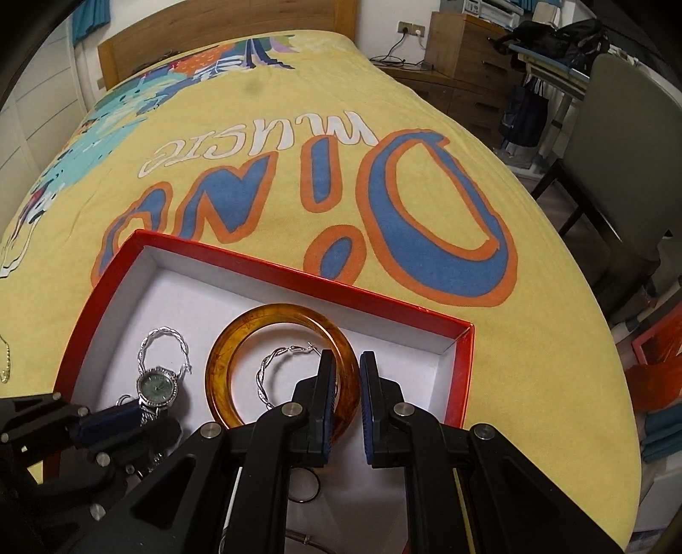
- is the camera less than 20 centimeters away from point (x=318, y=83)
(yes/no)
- No
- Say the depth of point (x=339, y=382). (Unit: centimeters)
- 11.4 centimeters
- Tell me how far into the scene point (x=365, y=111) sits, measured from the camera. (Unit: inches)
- 11.6 inches
